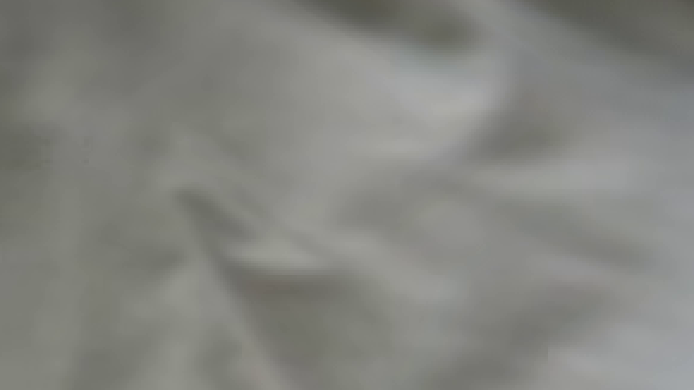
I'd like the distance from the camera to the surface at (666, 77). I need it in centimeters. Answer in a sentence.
In camera coordinates, the surface at (666, 77) has a depth of 13 cm.

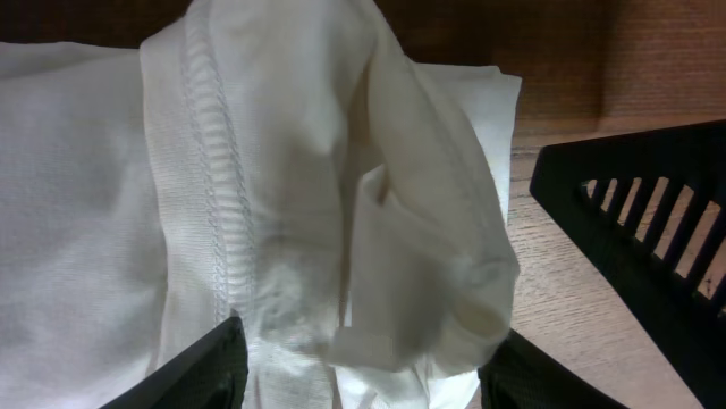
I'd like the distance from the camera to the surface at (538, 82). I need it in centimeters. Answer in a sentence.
In camera coordinates, the surface at (538, 82) has a depth of 16 cm.

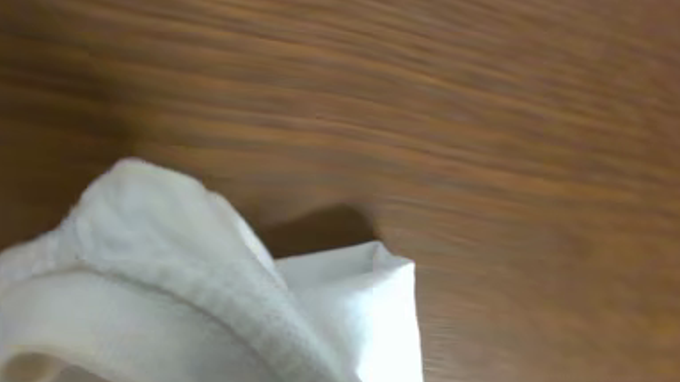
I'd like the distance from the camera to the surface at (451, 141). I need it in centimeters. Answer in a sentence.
In camera coordinates, the surface at (451, 141) has a depth of 17 cm.

